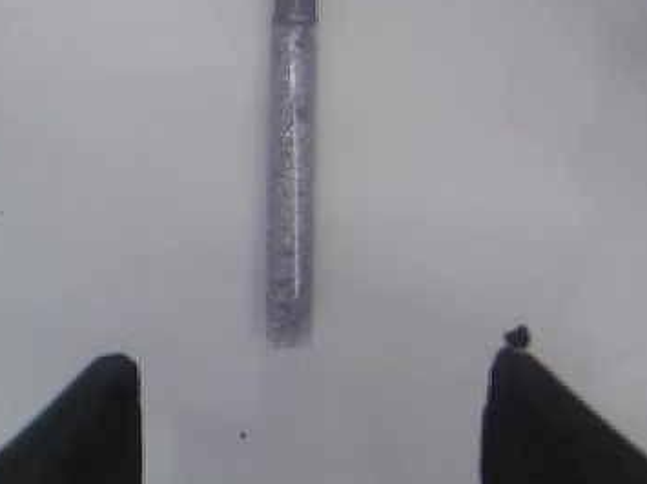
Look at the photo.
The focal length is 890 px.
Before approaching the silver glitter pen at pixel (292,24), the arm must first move 0.5 centimeters left and 2.5 centimeters up.
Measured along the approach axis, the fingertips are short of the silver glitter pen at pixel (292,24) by 16.2 centimeters.
